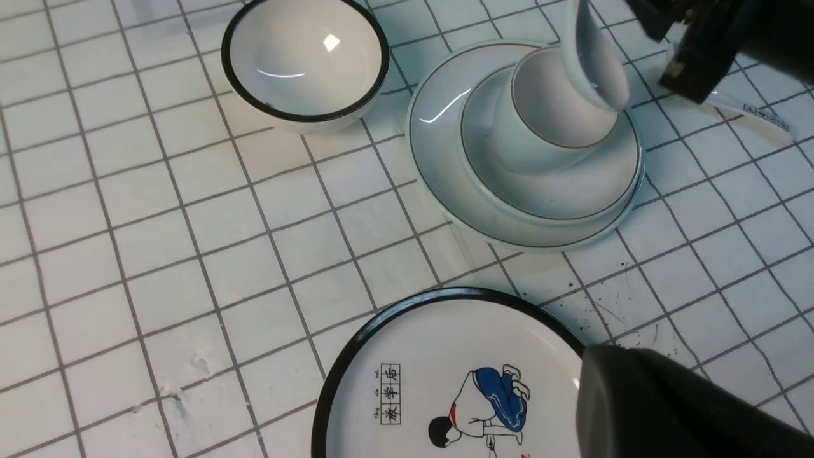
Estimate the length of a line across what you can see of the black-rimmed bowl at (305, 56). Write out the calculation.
Real size ~ 11.2 cm
Opposite edges: (222, 66), (388, 66)
Size in pixels = 388 - 222 = 166 px
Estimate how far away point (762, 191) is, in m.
0.463
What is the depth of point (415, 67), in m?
0.468
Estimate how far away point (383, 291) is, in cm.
39.3
